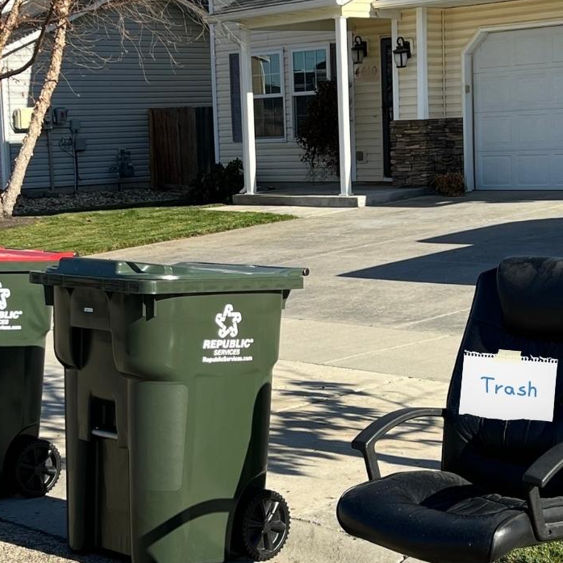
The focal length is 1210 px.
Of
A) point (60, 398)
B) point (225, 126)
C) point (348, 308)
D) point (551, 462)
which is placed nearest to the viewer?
point (551, 462)

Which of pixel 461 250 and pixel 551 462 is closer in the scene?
pixel 551 462

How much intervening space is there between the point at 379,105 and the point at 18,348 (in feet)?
52.0

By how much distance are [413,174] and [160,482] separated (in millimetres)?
14907

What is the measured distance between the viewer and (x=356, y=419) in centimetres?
741

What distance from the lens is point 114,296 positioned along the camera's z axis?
5.05m

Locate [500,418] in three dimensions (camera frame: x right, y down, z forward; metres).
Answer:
(0.85, 0.53, 4.74)

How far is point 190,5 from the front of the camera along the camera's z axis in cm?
2235

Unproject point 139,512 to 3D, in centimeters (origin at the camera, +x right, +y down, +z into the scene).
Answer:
(-60, 98, 516)

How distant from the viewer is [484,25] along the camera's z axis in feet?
61.6

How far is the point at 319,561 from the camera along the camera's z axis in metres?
5.41

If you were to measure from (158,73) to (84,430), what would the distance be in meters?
24.9

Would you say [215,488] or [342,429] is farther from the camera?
[342,429]

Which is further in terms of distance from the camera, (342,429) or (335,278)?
(335,278)

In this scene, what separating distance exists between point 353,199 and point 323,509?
12964 millimetres

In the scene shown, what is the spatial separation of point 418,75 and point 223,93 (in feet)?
20.5

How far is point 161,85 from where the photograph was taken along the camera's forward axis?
96.7ft

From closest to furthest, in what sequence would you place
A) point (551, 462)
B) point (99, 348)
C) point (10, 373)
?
point (551, 462) → point (99, 348) → point (10, 373)

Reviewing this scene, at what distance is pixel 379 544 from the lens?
423 centimetres

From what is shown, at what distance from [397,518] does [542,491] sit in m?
0.64

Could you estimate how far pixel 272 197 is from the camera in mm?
20017

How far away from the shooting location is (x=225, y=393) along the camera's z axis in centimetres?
526

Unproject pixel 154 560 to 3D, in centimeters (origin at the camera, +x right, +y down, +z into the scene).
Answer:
(-54, 119, 519)
